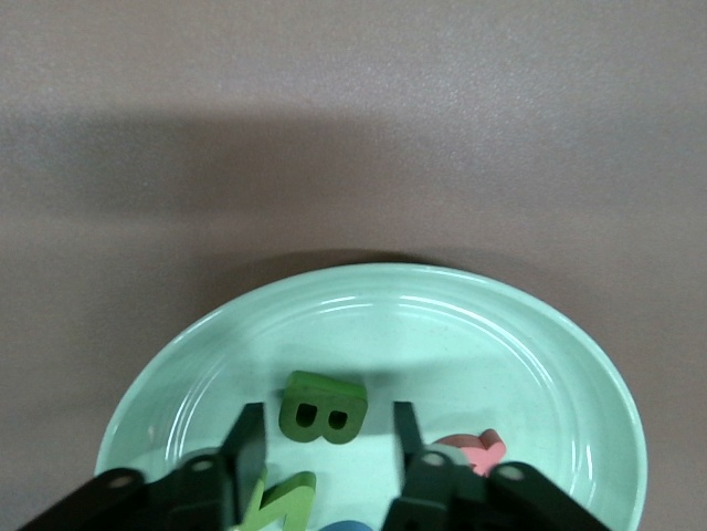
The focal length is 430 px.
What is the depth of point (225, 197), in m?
0.143
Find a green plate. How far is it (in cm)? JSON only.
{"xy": [453, 342], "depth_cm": 15.7}
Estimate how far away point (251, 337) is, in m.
0.150
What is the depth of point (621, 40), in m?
0.134
